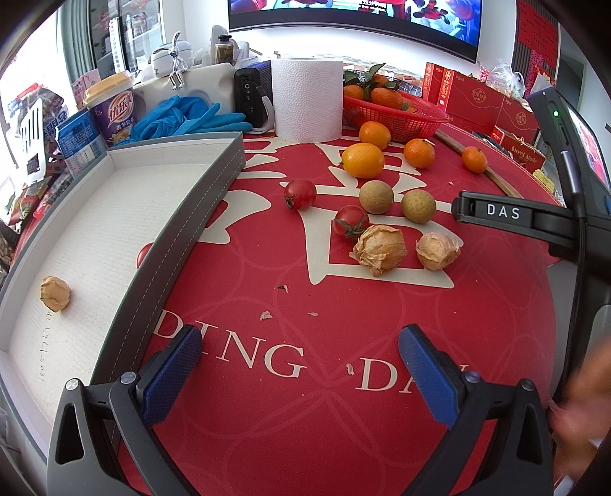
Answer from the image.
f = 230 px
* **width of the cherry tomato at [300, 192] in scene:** 0.9 in
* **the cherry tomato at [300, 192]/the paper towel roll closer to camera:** The cherry tomato
